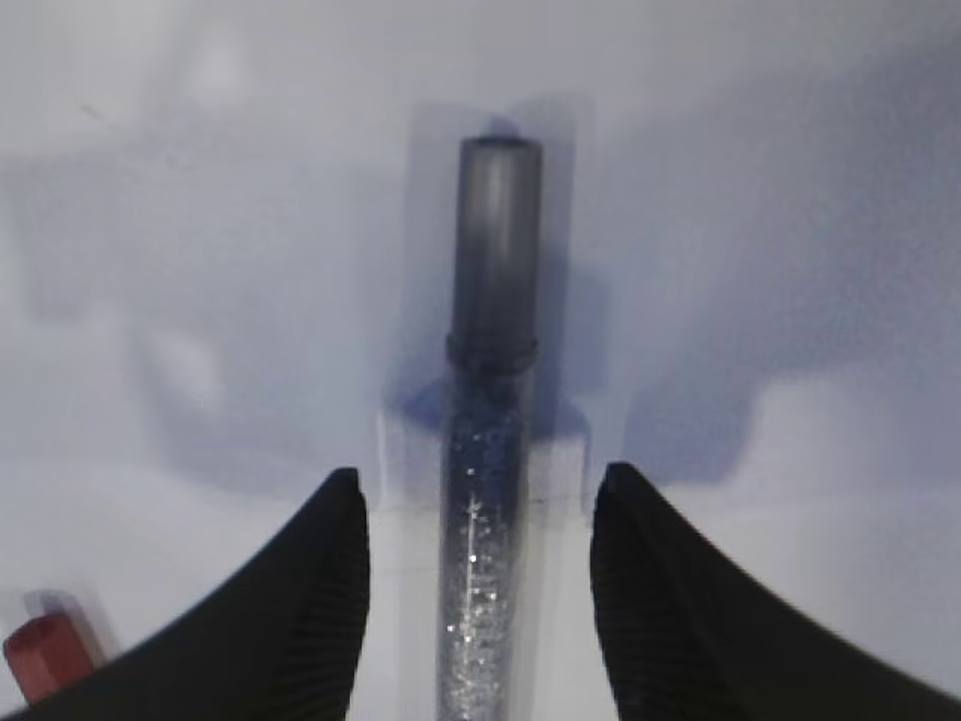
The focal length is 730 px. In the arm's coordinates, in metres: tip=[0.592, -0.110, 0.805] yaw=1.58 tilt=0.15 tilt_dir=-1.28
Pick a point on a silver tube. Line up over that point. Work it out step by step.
Silver tube: at (484, 571)
Where the gripper would land: (476, 487)
Offset right in the picture ≈ 0.002 m
Offset up in the picture ≈ -0.012 m
Picture right, in the arm's axes = (cos(yaw), sin(yaw)) = (cos(1.58), sin(1.58)) = (-0.009, 1.000)
Picture up, in the arm's axes = (-sin(yaw), cos(yaw)) = (-1.000, -0.009)
Move = offset right × picture right + offset up × picture up = 0.002 × (-0.009, 1.000) + (-0.012) × (-1.000, -0.009) = (0.012, 0.002) m
New position = tip + move = (0.592, -0.110) + (0.012, 0.002) = (0.604, -0.108) m
Length of the move = √(0.012² + 0.002²) = 0.012 m
Lined up before moving (within 0.02 m)? 0.012 < 0.02, so yes
